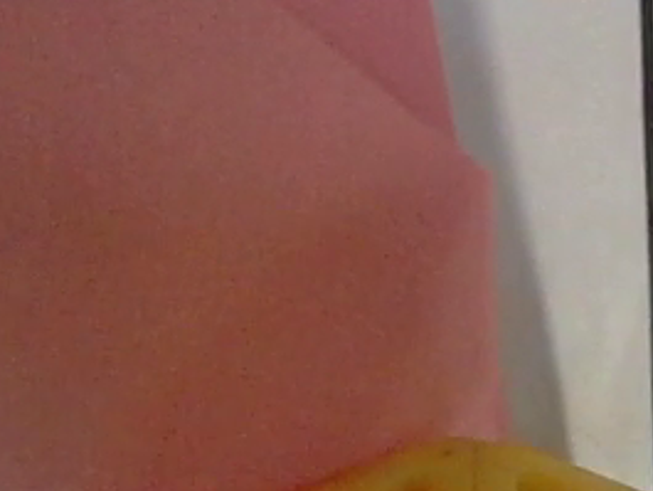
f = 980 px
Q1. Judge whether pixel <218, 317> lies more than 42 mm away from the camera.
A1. Yes

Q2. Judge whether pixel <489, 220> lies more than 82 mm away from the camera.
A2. Yes

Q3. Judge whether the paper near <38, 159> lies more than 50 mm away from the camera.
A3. Yes

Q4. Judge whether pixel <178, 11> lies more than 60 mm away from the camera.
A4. Yes

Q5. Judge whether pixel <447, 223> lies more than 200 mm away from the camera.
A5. No

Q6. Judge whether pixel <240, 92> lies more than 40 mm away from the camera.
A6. Yes

